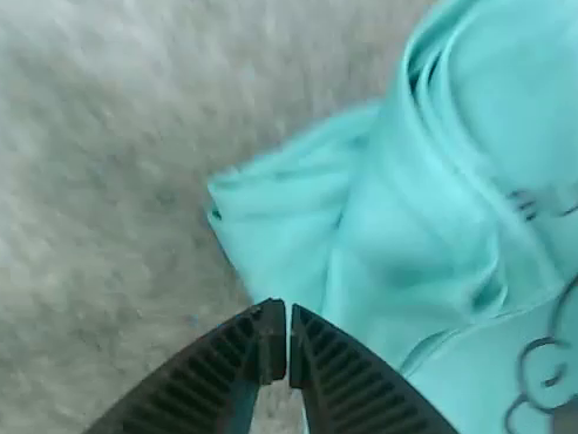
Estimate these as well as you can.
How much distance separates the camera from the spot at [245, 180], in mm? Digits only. 181
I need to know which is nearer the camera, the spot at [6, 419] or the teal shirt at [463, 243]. teal shirt at [463, 243]
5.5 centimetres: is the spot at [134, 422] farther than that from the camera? yes
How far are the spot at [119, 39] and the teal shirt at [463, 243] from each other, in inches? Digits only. 5.1
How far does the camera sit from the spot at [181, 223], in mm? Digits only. 190
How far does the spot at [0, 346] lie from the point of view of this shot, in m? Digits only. 0.204
